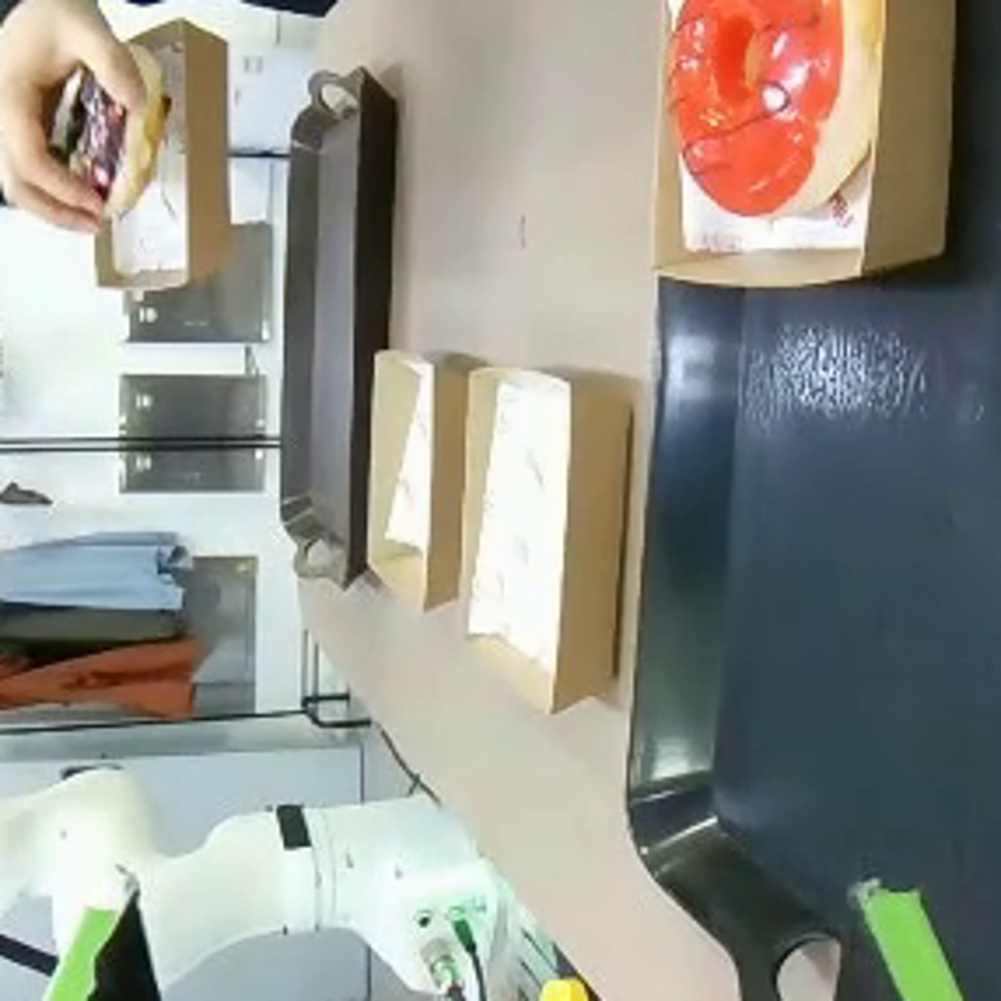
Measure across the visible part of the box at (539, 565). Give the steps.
Real span ≈ 15.1 cm
Edges: (530, 700), (552, 376)
Span in the image = √((552 − 530)² + (700 − 376)²) = 325 px
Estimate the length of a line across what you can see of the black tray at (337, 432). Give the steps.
Real span ≈ 40.4 cm
Edges: (324, 575), (346, 78)
Span in the image = √((346 − 324)² + (575 − 78)²) = 497 px
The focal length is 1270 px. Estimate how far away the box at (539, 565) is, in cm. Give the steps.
Depth = focal length × real span / span in the image = 1270 × 15.1 / 325 = 59.0 cm
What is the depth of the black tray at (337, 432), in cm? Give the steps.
Depth = focal length × real span / span in the image = 1270 × 40.4 / 497 = 103.2 cm
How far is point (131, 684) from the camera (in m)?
4.668
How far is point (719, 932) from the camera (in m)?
0.412
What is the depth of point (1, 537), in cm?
449.8
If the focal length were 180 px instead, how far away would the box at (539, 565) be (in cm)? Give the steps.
Depth = focal length × real span / span in the image = 180 × 15.1 / 325 = 8.4 cm
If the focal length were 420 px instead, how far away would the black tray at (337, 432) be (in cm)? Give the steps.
Depth = focal length × real span / span in the image = 420 × 40.4 / 497 = 34.1 cm
